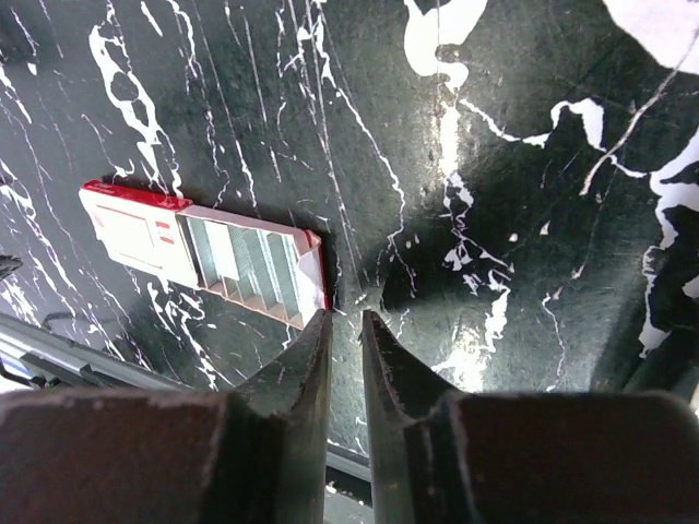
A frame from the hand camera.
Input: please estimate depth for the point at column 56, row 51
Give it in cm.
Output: roughly 17.3cm
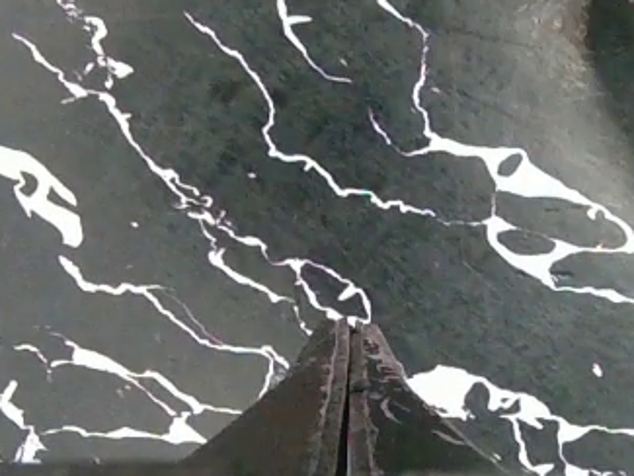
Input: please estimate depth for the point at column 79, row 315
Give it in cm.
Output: roughly 21.7cm
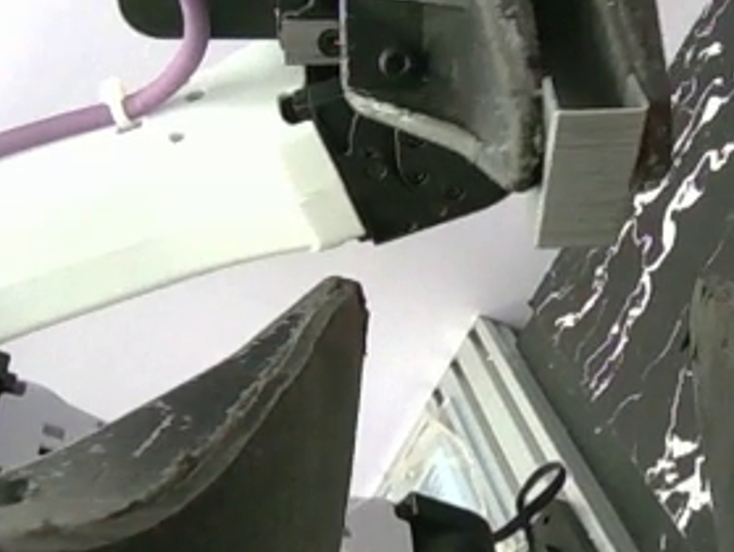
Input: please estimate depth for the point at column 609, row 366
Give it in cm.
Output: roughly 65.4cm
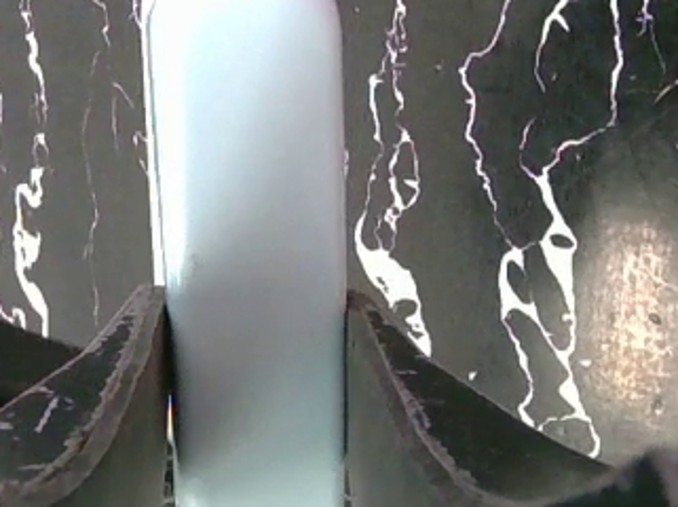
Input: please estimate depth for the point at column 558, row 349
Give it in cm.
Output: roughly 26.3cm
